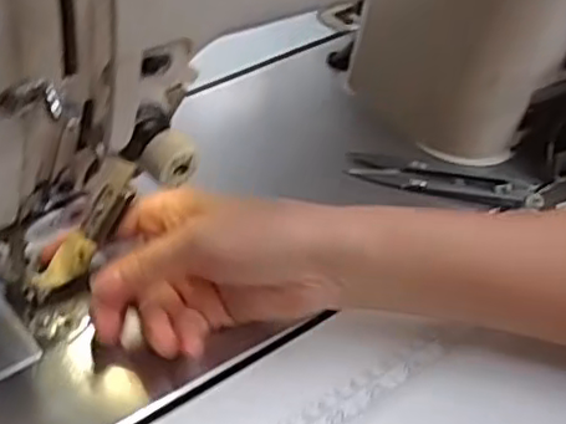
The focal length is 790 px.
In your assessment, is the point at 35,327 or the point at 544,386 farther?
the point at 544,386

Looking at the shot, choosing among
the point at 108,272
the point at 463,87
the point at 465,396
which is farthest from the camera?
the point at 463,87

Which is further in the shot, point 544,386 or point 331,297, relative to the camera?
point 544,386

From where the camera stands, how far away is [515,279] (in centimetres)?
37.4

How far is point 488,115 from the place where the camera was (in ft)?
1.631

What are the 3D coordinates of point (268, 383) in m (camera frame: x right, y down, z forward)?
(-0.008, 0.080, 0.371)

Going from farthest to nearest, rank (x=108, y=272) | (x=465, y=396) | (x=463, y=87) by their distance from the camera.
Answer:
(x=463, y=87) → (x=465, y=396) → (x=108, y=272)

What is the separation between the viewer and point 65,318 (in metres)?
0.374

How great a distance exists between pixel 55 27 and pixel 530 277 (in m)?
0.240

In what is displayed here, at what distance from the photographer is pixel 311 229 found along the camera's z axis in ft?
1.153

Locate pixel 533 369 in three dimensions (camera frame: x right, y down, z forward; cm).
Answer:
(12.0, 7.8, 40.9)

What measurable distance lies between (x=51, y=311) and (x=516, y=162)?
30.1cm

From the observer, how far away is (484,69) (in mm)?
468

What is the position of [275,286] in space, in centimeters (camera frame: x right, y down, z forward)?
(-0.4, 3.4, 35.8)

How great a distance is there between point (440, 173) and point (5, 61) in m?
0.312

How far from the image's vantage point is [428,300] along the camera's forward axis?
0.376 m

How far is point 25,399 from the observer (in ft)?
1.123

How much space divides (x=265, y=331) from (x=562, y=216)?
0.144 metres

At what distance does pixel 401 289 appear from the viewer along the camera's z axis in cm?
36.9

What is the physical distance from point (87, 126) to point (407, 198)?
0.247 metres

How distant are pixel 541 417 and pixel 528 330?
0.043 metres

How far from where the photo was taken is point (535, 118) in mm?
516

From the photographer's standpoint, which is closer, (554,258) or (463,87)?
(554,258)
